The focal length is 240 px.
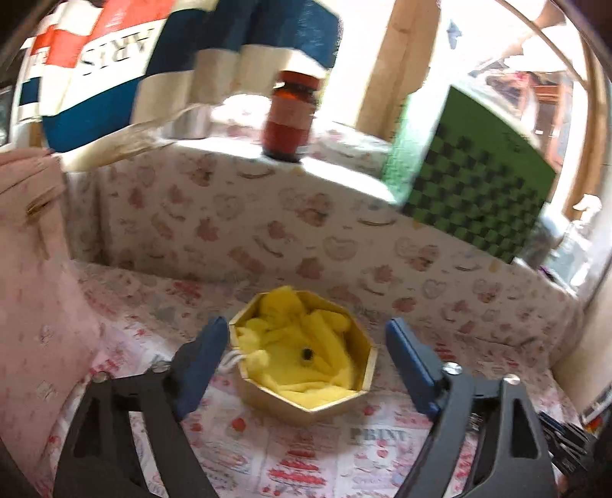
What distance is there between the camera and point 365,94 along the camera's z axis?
29.5cm

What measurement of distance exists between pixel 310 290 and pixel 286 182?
5.30 inches

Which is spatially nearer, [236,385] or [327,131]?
[236,385]

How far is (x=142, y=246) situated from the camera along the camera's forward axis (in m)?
0.297

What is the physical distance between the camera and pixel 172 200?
25.4cm

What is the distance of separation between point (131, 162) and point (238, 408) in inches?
12.31

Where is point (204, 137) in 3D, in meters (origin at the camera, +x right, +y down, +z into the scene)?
(-0.137, -0.162, 0.271)

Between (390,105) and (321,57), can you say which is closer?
(321,57)

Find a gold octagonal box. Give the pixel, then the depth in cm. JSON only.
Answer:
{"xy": [306, 402], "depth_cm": 14.6}

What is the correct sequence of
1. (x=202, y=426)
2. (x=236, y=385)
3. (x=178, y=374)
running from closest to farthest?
(x=178, y=374) < (x=202, y=426) < (x=236, y=385)

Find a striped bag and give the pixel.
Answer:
(96, 65)

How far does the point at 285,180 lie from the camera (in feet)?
0.740

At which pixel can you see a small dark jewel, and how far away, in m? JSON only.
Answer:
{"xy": [306, 354], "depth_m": 0.198}

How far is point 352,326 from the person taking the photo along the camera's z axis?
0.220 metres

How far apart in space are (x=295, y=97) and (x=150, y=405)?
262mm

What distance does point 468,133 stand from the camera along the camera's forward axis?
0.146m

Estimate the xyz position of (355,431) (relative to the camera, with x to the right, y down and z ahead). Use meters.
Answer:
(0.043, 0.147, 0.152)

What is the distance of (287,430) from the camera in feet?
0.472

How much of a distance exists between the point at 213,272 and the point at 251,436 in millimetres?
218

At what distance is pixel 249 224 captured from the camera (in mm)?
257
